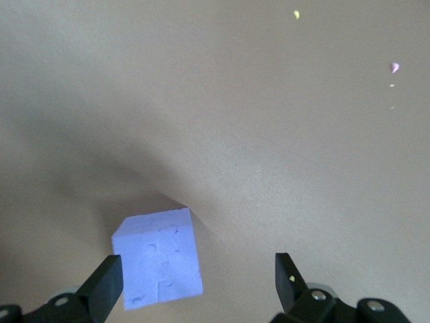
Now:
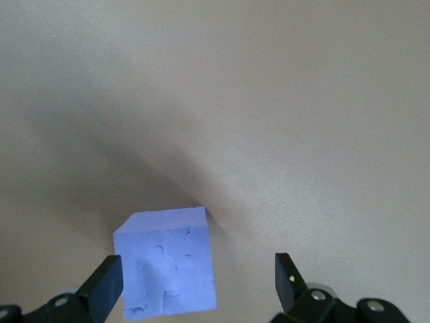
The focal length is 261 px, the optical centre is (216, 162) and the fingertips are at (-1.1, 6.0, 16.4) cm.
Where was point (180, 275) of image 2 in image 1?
[171, 268]
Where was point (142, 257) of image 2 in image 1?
[138, 255]
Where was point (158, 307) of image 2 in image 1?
[153, 296]
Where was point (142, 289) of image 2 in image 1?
[139, 281]
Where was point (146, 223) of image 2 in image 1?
[139, 226]
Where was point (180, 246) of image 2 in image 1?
[170, 244]
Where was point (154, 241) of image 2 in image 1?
[147, 240]
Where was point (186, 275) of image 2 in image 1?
[176, 267]
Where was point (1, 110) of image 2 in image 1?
out of view
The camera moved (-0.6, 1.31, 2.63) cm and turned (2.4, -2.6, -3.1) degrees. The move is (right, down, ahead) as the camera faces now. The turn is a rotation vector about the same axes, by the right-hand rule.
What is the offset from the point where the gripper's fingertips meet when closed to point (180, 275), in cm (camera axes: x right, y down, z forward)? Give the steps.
In image 1: (171, 268)
Lens distortion: small
Corrected for the turn = (171, 268) rotated by (-2.4, 2.6, 3.1) degrees = (176, 278)
Parallax in x = 176 − 180 = -4 px, too small to triangulate
Depth by eye ≈ 17.6 cm
Right of the camera = (x − centre x) × depth ÷ focal length = (180 − 216) × 17.6 ÷ 261 = -2.4 cm
Down from the camera = (y − centre y) × depth ÷ focal length = (275 − 162) × 17.6 ÷ 261 = 7.6 cm
From the fingertips = (right, down, depth) − fingertips = (-2.4, 7.6, 17.6) − (-1.1, 6.0, 16.4) = (-1.3, 1.6, 1.2) cm
Between the fingers? no
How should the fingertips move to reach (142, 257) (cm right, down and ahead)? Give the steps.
In image 1: (138, 255)
Lens distortion: small
Corrected for the turn = (138, 255) rotated by (-2.4, 2.6, 3.1) degrees = (144, 262)
Parallax in y = 262 − 257 = 5 px, too small to triangulate
Depth by eye ≈ 17.4 cm
Right of the camera = (x − centre x) × depth ÷ focal length = (142 − 216) × 17.4 ÷ 261 = -4.9 cm
Down from the camera = (y − centre y) × depth ÷ focal length = (257 − 162) × 17.4 ÷ 261 = 6.3 cm
From the fingertips = (right, down, depth) − fingertips = (-4.9, 6.3, 17.4) − (-1.1, 6.0, 16.4) = (-3.8, 0.3, 1.0) cm
Between the fingers? maybe
